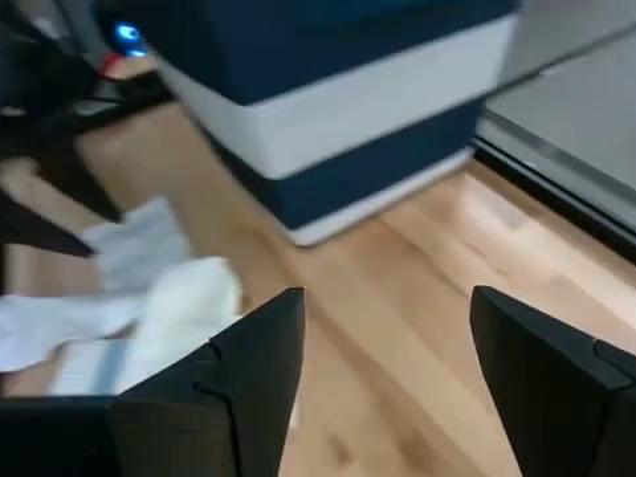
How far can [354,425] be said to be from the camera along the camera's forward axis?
283mm

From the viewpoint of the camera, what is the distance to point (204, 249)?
0.410 meters

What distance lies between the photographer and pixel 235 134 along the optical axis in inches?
12.31

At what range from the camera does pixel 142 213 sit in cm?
44.6

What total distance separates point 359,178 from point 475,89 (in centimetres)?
12.8

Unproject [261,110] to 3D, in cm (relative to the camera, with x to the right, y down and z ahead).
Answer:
(-3.4, -7.9, 27.1)

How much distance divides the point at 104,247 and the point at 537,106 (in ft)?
6.771

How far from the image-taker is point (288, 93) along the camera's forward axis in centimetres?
27.0

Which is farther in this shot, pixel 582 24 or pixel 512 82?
pixel 582 24

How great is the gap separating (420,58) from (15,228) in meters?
0.289

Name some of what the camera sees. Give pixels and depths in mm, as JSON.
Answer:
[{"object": "white cloths", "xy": [135, 298], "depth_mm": 364}]

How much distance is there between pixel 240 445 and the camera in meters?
0.065

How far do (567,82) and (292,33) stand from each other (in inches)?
90.65

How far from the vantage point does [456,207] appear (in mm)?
402

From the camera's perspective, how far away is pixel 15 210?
276 mm

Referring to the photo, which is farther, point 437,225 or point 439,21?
point 437,225

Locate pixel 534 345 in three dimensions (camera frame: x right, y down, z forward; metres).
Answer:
(0.038, 0.019, 0.072)

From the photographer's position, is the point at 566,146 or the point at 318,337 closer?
the point at 318,337
